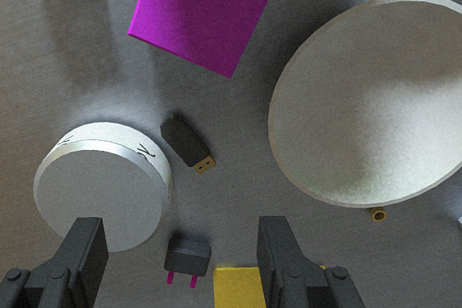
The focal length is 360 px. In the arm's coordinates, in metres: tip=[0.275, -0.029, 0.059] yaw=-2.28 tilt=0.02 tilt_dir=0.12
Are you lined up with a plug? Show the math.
Plug: at (187, 144)
Spot straight below the gripper: (189, 148)
Offset right in the image ~ 0.000 m
Offset up in the image ~ 0.004 m
Image right, in the arm's axes = (cos(yaw), sin(yaw)) = (cos(-2.28), sin(-2.28)) = (-0.651, -0.759)
Image up, in the arm's axes = (-sin(yaw), cos(yaw)) = (0.759, -0.651)
Move = offset right * image right + offset up * image up = 0.000 * (-0.651, -0.759) + 0.004 * (0.759, -0.651) = (0.003, -0.003) m
New position = tip + move = (0.275, -0.029) + (0.003, -0.003) = (0.278, -0.032) m
Distance to move = sqrt(0.003**2 + (-0.003)**2) = 0.004 m
Lined up (within 0.02 m)? 0.004 < 0.02, so yes
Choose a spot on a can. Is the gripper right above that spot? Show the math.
Can: at (106, 183)
Spot straight below the gripper: (189, 148)
Offset right in the image ~ -0.049 m
Offset up in the image ~ -0.010 m
Image right, in the arm's axes = (cos(yaw), sin(yaw)) = (cos(-2.28), sin(-2.28)) = (-0.651, -0.759)
Image up, in the arm's axes = (-sin(yaw), cos(yaw)) = (0.759, -0.651)
Move = offset right * image right + offset up * image up = -0.049 * (-0.651, -0.759) + (-0.010) * (0.759, -0.651) = (0.024, 0.044) m
New position = tip + move = (0.275, -0.029) + (0.024, 0.044) = (0.299, 0.015) m
Distance to move = sqrt(0.024**2 + 0.044**2) = 0.050 m
Lined up (within 0.02 m)? 0.050 >= 0.02, so no
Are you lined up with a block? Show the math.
Block: at (200, 24)
Spot straight below the gripper: (189, 148)
Offset right in the image ~ 0.009 m
Offset up in the image ~ 0.082 m
Image right, in the arm's axes = (cos(yaw), sin(yaw)) = (cos(-2.28), sin(-2.28)) = (-0.651, -0.759)
Image up, in the arm's axes = (-sin(yaw), cos(yaw)) = (0.759, -0.651)
Move = offset right * image right + offset up * image up = 0.009 * (-0.651, -0.759) + 0.082 * (0.759, -0.651) = (0.056, -0.060) m
New position = tip + move = (0.275, -0.029) + (0.056, -0.060) = (0.331, -0.089) m
Distance to move = sqrt(0.056**2 + (-0.060)**2) = 0.082 m
Lined up (within 0.02 m)? 0.082 >= 0.02, so no
